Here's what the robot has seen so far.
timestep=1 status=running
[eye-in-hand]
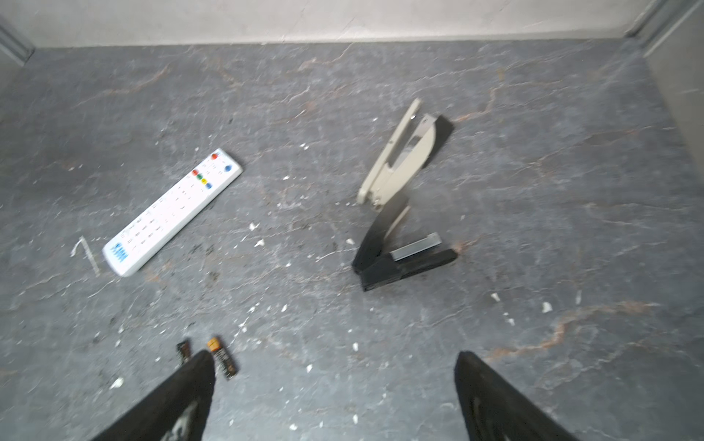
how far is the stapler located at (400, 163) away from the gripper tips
9.5 inches
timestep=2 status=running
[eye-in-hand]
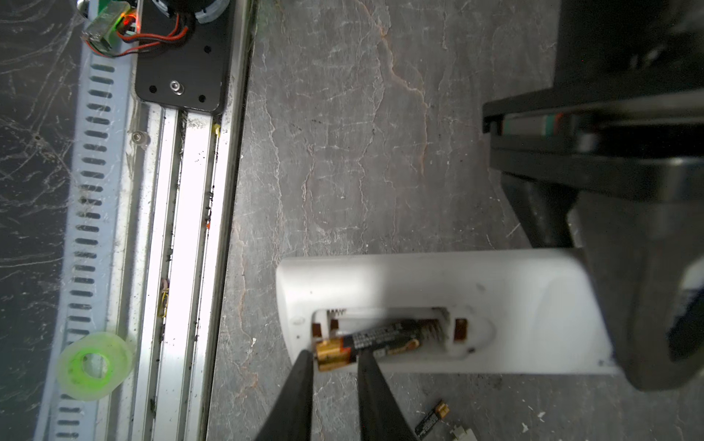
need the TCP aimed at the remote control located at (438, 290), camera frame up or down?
up
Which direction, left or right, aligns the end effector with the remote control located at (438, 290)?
right
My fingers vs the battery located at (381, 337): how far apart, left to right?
0.7 inches to the right
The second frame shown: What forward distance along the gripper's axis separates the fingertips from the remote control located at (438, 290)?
0.3 inches
